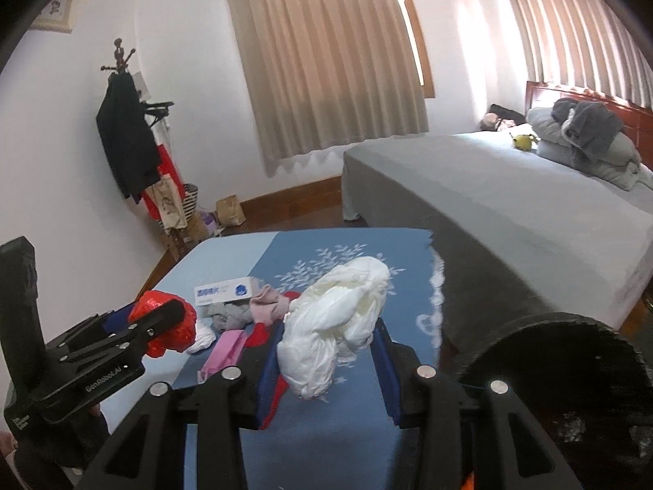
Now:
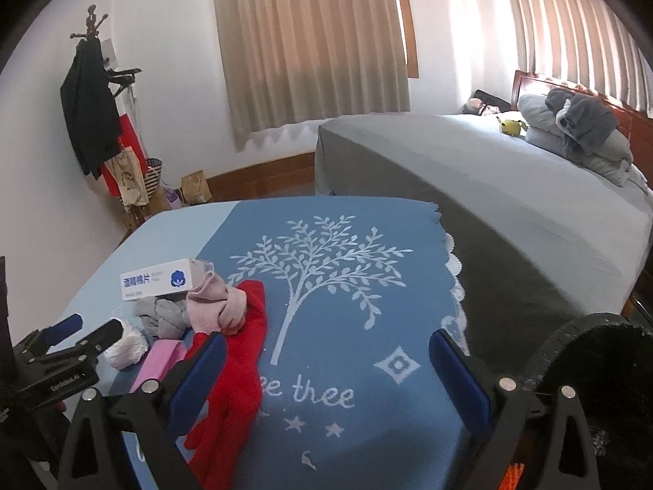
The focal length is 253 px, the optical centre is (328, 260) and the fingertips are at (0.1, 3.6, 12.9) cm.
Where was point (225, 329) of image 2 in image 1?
[276, 320]
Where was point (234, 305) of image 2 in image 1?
[282, 306]
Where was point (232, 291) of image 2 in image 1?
[280, 297]
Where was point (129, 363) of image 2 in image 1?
[201, 347]
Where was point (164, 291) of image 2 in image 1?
[230, 298]
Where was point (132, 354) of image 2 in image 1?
[204, 341]
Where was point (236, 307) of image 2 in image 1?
[283, 307]
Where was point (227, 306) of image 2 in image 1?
[277, 306]
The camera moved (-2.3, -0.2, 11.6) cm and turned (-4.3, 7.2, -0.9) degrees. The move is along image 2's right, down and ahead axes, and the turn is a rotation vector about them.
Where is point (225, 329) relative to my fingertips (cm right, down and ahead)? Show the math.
Same point in image 1: (276, 320)
Lens distortion: too large to triangulate
Depth ≈ 18.2 cm
Right of the camera ≈ -8.1 cm
Down from the camera ≈ 5.4 cm
From the fingertips = (right, down, depth) − fingertips = (-8.1, 5.4, 18.2) − (0.1, 3.6, 12.9) = (-8.2, 1.8, 5.3) cm
Between the fingers? no
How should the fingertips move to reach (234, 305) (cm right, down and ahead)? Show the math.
Same point in image 1: (282, 306)
Lens distortion: too large to triangulate
Depth ≈ 18.4 cm
Right of the camera ≈ -7.3 cm
Down from the camera ≈ 3.5 cm
From the fingertips = (right, down, depth) − fingertips = (-7.3, 3.5, 18.4) − (0.1, 3.6, 12.9) = (-7.4, -0.1, 5.5) cm
Between the fingers? no
